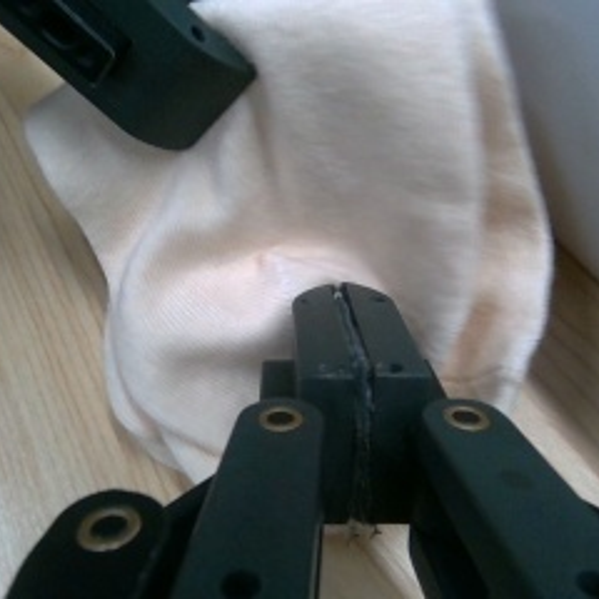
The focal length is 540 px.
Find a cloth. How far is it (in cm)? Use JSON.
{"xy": [355, 178], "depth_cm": 9.1}
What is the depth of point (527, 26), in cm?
10.5
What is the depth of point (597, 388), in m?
0.115
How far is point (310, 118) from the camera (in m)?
0.087
